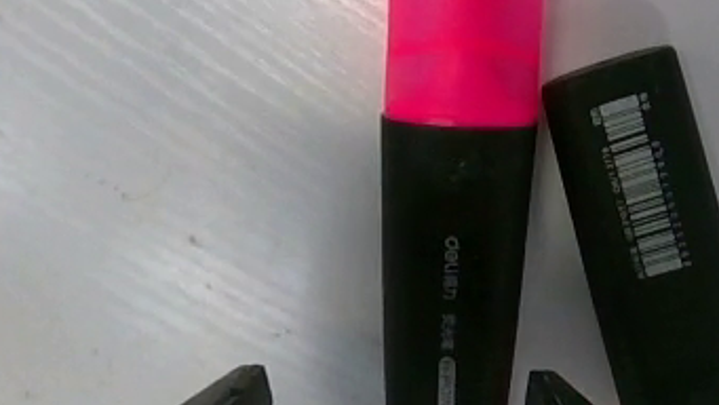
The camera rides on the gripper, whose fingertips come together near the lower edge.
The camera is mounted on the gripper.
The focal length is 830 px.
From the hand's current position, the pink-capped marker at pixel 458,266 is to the right.
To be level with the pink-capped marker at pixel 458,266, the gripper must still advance 0.7 inches.
